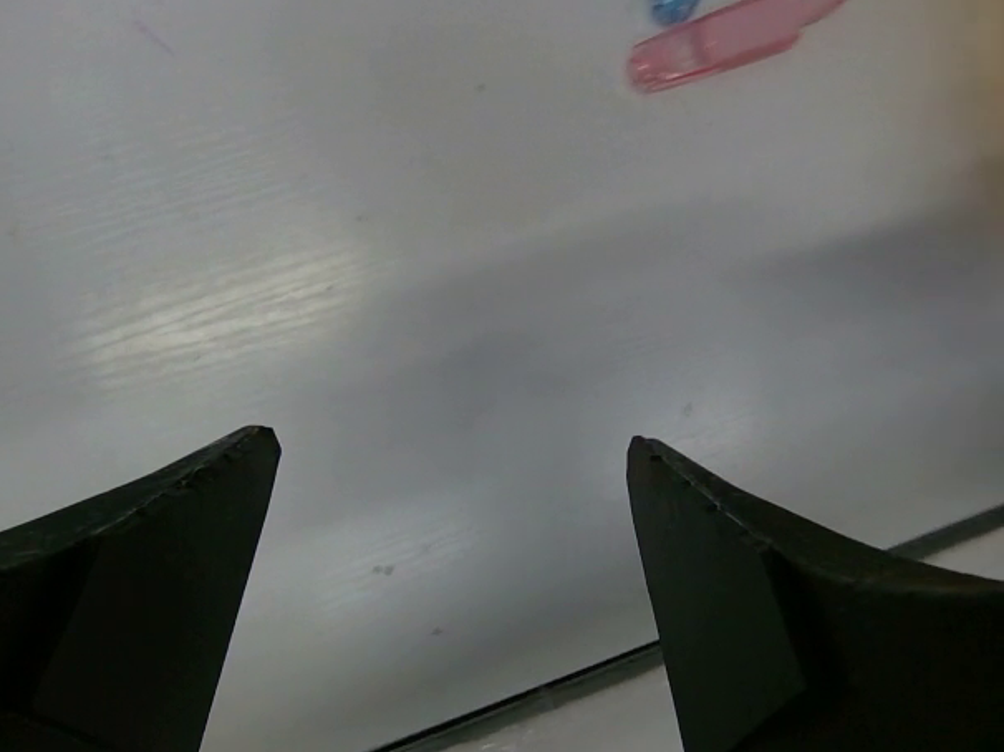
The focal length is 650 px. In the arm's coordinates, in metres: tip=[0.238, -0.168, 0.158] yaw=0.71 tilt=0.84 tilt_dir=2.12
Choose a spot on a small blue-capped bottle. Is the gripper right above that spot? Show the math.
Small blue-capped bottle: pixel (678, 2)
Spot straight below the gripper: (404, 392)
Error right in the picture ≈ 0.121 m
Error up in the picture ≈ 0.176 m
Picture right, in the arm's axes = (cos(yaw), sin(yaw)) = (cos(0.71), sin(0.71)) = (0.758, 0.652)
Picture up, in the arm's axes = (-sin(yaw), cos(yaw)) = (-0.652, 0.758)
Move = error right × picture right + error up × picture up = 0.121 × (0.758, 0.652) + 0.176 × (-0.652, 0.758) = (-0.023, 0.212) m
Target = tip + move = (0.238, -0.168) + (-0.023, 0.212) = (0.215, 0.044) m
Length of the move = √((-0.023)² + 0.212²) = 0.213 m
Lined up (within 0.02 m)? 0.213 ≥ 0.02, so no
